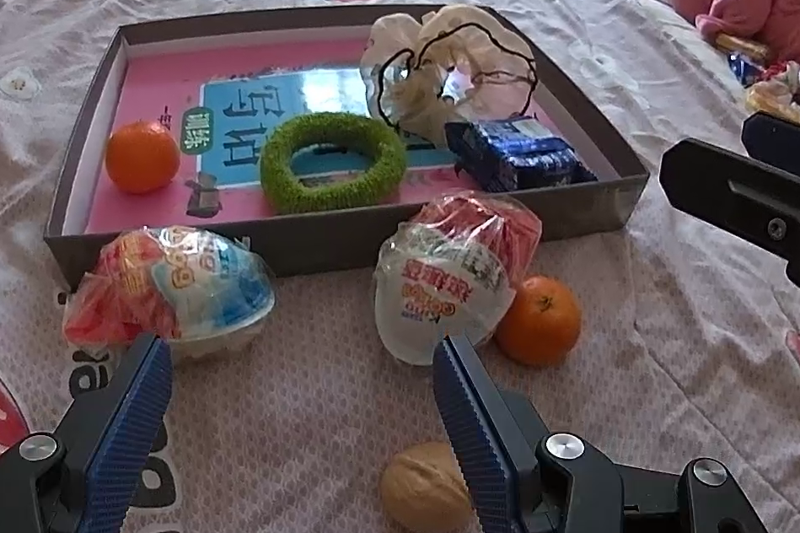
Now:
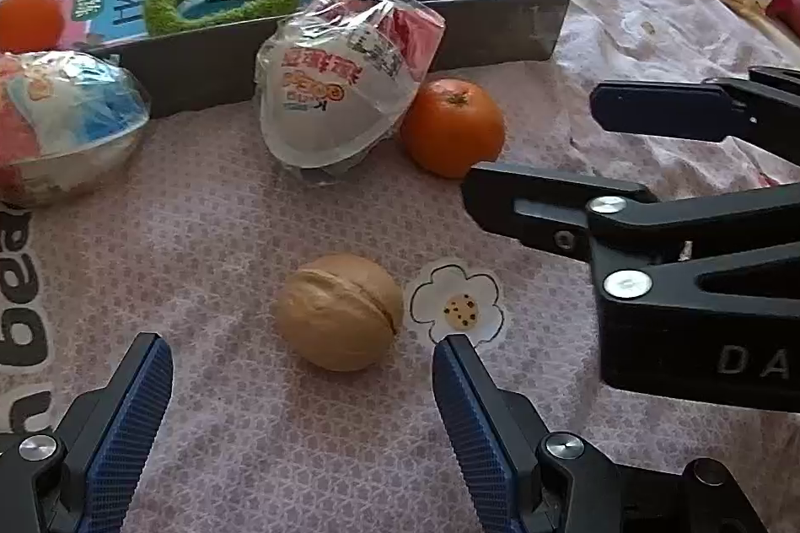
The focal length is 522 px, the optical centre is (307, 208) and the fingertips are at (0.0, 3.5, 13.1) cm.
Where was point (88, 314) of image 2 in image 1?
[216, 471]
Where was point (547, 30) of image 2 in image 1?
[625, 206]
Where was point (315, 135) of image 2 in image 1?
[426, 341]
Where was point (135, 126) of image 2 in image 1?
[264, 312]
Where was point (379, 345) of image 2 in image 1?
[460, 517]
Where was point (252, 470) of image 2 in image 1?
out of view
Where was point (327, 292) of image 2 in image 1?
[426, 480]
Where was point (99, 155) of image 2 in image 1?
[233, 339]
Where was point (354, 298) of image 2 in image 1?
[447, 487]
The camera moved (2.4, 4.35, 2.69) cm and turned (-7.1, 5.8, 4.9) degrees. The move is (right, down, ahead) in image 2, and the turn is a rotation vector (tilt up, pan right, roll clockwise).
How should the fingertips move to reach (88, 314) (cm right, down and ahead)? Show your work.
Match in image 1: (216, 471)
Lens distortion: too large to triangulate
Estimated depth ≈ 14.9 cm
Right of the camera ≈ -6.8 cm
Down from the camera ≈ 3.3 cm
Offset = (right, down, depth) − fingertips = (-6.8, 3.3, 14.9) − (0.0, 3.5, 13.1) = (-6.8, -0.2, 1.8) cm
Would closing now pinch that exact spot? no
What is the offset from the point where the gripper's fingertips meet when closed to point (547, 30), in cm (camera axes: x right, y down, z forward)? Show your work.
Match in image 1: (625, 206)
Lens distortion: too large to triangulate
Estimated depth ≈ 23.2 cm
Right of the camera ≈ 12.1 cm
Down from the camera ≈ -9.0 cm
Offset = (right, down, depth) − fingertips = (12.1, -9.0, 23.2) − (0.0, 3.5, 13.1) = (12.1, -12.5, 10.1) cm
Would closing now pinch that exact spot? no
